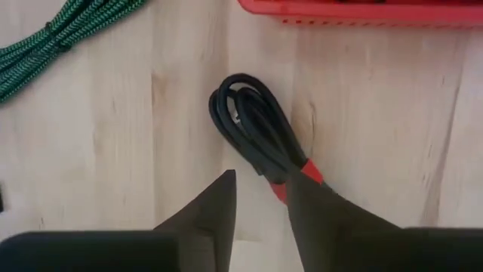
Which way is the red basket located at (440, 13) from the hand, and how far along each of the hand's axes?
=> Right: 56 millimetres, up: 66 millimetres, back: 5 millimetres
